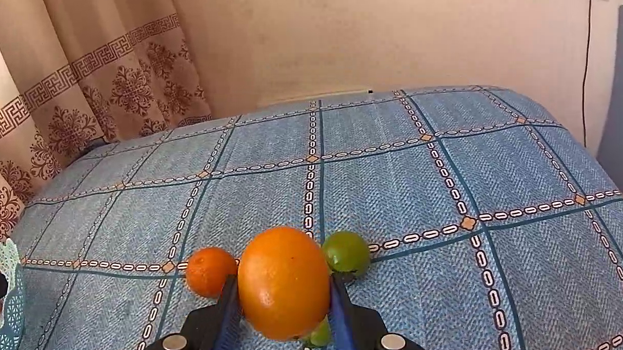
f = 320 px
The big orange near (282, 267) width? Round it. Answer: 0.03 m.
